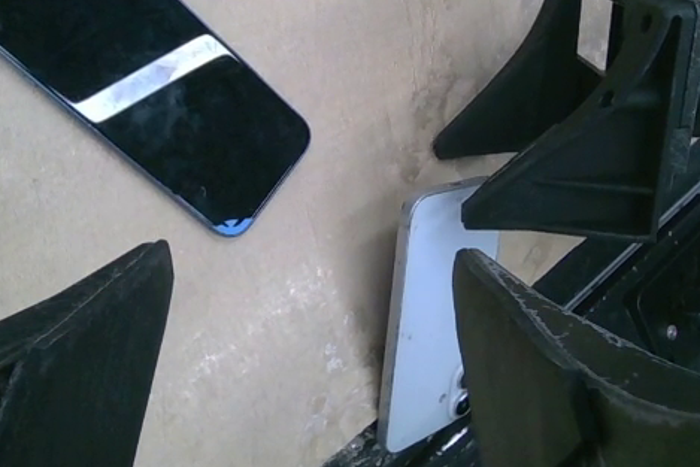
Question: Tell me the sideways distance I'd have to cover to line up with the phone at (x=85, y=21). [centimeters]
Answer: 10.2 cm to the left to line up with the phone at (x=85, y=21).

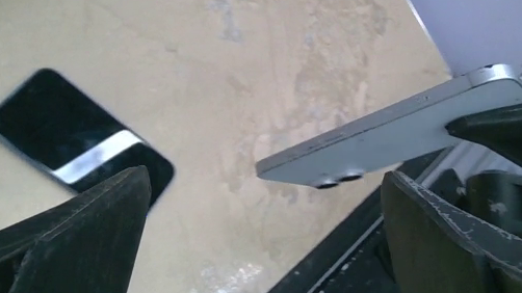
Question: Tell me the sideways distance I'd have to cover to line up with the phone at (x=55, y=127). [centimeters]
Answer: 18.2 cm to the left to line up with the phone at (x=55, y=127).

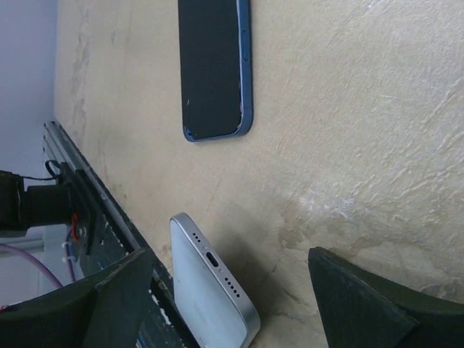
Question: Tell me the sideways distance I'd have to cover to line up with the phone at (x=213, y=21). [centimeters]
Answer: 1.2 cm to the left to line up with the phone at (x=213, y=21).

